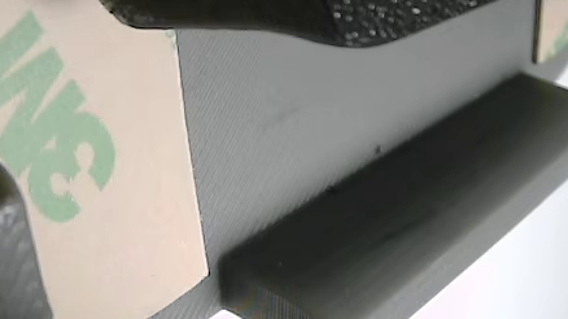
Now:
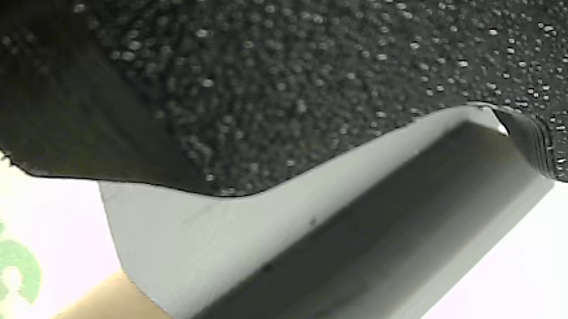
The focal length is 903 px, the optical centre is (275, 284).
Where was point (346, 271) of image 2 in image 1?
[413, 198]
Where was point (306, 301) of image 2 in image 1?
[375, 223]
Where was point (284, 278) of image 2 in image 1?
[351, 201]
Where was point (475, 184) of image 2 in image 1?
[534, 129]
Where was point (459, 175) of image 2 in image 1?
[518, 120]
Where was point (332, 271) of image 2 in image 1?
[399, 197]
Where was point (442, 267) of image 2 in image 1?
[507, 202]
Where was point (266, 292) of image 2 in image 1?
[333, 213]
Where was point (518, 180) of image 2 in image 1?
out of view
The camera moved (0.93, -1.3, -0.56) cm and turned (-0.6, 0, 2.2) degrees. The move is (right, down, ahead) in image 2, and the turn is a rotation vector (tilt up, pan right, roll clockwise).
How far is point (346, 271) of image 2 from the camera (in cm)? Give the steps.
Same point in image 1: (413, 198)
Lens distortion: small
Corrected for the turn = (413, 198) rotated by (0.6, 0, -2.2) degrees = (410, 183)
Parallax in y = 183 - 271 = -88 px
Pixels from centre = 183 - 284 = -101 px
Depth = (focal length * move down - pixels from centre * move ahead) / parallax = (903 * (-1.3) - (-101) * (-0.56)) / (-88) = (-1173.9 - 56.56) / (-88) = -1230.46 / (-88) = 14.0 cm
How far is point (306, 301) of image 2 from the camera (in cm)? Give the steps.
Same point in image 1: (375, 223)
Lens distortion: small
Corrected for the turn = (375, 223) rotated by (0.6, 0, -2.2) degrees = (372, 210)
Parallax in y = 210 - 301 = -91 px
Pixels from centre = 210 - 284 = -74 px
Depth = (focal length * move down - pixels from centre * move ahead) / parallax = (903 * (-1.3) - (-74) * (-0.56)) / (-91) = (-1173.9 - 41.44) / (-91) = -1215.34 / (-91) = 13.4 cm
